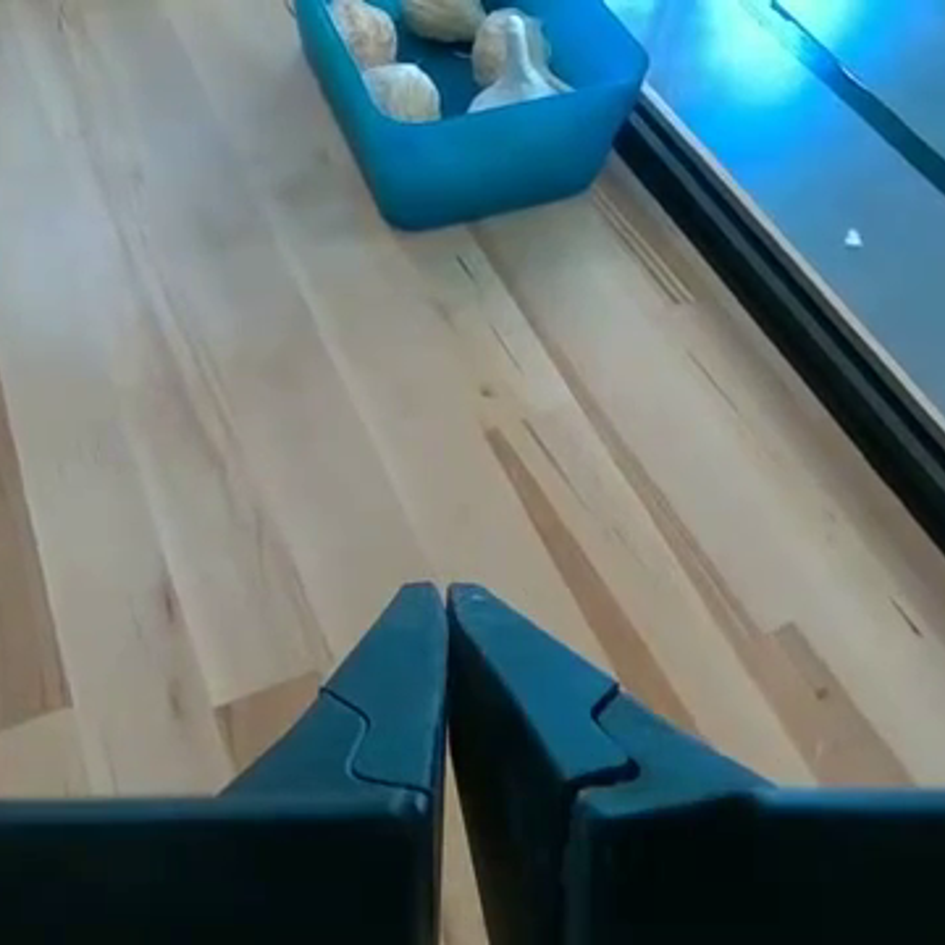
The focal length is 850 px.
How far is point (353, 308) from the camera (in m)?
0.38
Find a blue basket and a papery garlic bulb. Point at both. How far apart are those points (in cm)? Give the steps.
Blue basket: pixel (460, 169), depth ≈ 37.1 cm
Papery garlic bulb: pixel (397, 82), depth ≈ 39.1 cm
Offset in the image plane ≈ 5.5 cm
Depth offset = 39.1 - 37.1 = 2.0 cm
Distance = √(offset in the image plane² + depth offset²) = √(5.5² + 2.0²) = 5.9 cm
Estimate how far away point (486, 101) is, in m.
0.41
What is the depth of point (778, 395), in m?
0.36
